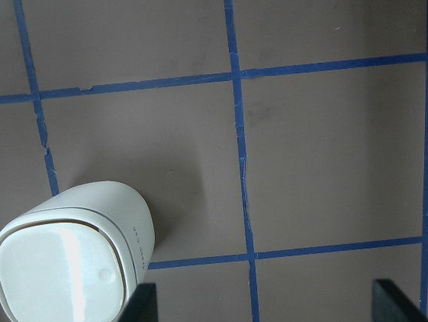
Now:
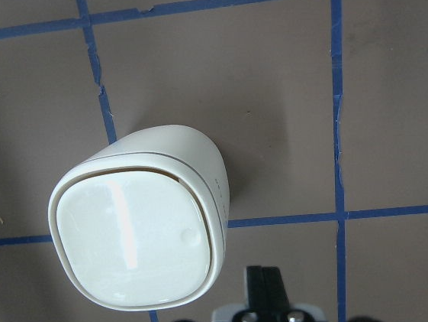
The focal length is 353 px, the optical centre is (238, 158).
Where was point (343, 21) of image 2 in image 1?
[243, 101]
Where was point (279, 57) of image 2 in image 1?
[195, 128]
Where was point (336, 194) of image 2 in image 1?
[246, 238]
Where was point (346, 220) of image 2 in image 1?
[256, 260]
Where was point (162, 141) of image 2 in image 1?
[91, 197]
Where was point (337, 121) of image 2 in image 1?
[243, 178]
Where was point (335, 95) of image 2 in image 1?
[240, 158]
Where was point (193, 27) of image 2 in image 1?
[125, 103]
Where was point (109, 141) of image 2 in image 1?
[52, 194]
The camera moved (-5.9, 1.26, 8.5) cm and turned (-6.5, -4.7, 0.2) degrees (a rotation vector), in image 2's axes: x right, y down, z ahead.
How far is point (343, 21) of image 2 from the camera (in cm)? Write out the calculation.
Match in image 1: (243, 101)
Lens distortion: small
Without the rotation = (243, 101) rotated by (6.5, 4.7, -0.2) degrees = (272, 59)
Shift in x = 272 − 343 = -71 px
Pixels from centre = 272 − 238 = 34 px
Depth = (focal length × move right − pixels from centre × move ahead) ÷ shift = (353 × (-5.9) − 34 × 8.5) ÷ (-71) = (-2082.7 − 289) ÷ (-71) = -2371.7 ÷ (-71) = 33.4 cm
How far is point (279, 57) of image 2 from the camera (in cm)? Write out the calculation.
Match in image 1: (195, 128)
Lens distortion: small
Without the rotation = (195, 128) rotated by (6.5, 4.7, -0.2) degrees = (224, 88)
Shift in x = 224 − 279 = -55 px
Pixels from centre = 224 − 238 = -14 px
Depth = (focal length × move right − pixels from centre × move ahead) ÷ shift = (353 × (-5.9) − (-14) × 8.5) ÷ (-55) = (-2082.7 − (-119)) ÷ (-55) = -1963.7 ÷ (-55) = 35.7 cm
